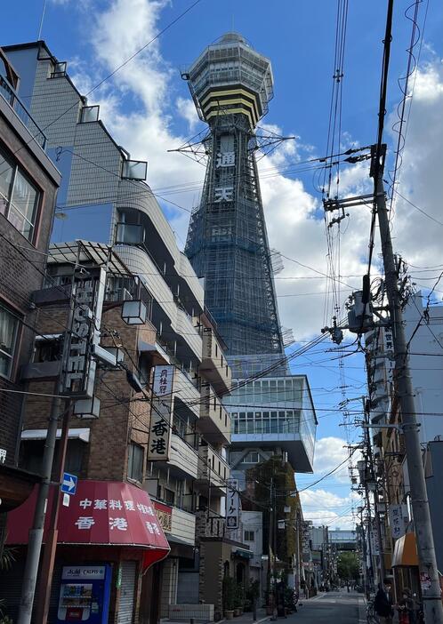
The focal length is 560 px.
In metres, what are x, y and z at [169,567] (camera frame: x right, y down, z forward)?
(-2.55, 12.53, 27.67)

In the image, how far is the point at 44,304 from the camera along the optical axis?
14.3 m

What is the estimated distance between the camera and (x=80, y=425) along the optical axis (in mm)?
19656

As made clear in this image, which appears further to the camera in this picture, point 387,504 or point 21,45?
point 387,504

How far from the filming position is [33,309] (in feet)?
47.7

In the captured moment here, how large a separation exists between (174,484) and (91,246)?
14480 millimetres

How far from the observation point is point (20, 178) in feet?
47.4

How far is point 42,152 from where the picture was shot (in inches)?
598

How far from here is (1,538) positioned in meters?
12.6

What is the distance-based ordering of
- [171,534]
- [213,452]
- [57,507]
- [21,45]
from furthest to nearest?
1. [213,452]
2. [21,45]
3. [171,534]
4. [57,507]

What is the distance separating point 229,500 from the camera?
37.4 metres

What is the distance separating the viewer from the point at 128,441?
1989cm

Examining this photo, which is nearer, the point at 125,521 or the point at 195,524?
the point at 125,521

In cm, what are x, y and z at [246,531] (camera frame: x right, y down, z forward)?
(317, 2744, 7069)

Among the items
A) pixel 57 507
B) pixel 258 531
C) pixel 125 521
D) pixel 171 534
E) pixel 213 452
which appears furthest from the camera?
pixel 258 531

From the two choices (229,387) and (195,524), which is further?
(229,387)

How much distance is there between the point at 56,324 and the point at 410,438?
44.8 feet

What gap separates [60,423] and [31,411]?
3.99 ft

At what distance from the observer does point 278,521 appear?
62.6 meters

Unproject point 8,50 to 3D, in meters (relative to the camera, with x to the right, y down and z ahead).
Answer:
(-11.00, -13.53, 29.17)

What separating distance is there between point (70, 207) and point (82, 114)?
17.8 feet

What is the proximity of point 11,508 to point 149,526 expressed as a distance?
7.60 meters

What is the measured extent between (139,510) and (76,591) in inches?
118
